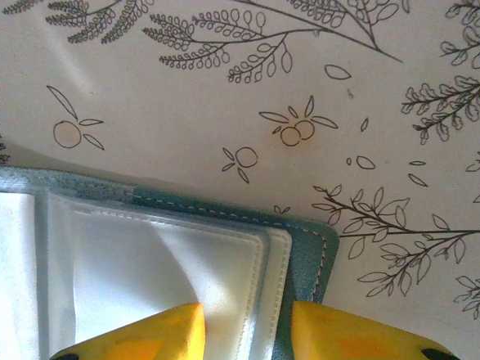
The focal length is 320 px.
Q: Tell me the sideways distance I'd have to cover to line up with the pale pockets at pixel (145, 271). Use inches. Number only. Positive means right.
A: -1.2
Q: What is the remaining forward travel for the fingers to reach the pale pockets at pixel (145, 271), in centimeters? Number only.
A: 0.5
